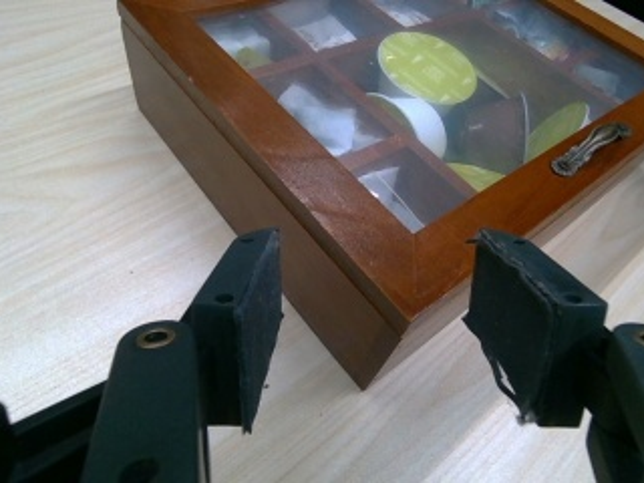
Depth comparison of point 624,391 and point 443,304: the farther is point 443,304.
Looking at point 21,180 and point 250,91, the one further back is point 21,180.
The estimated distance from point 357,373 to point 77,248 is 0.128 m.
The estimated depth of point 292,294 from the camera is 0.182 m.
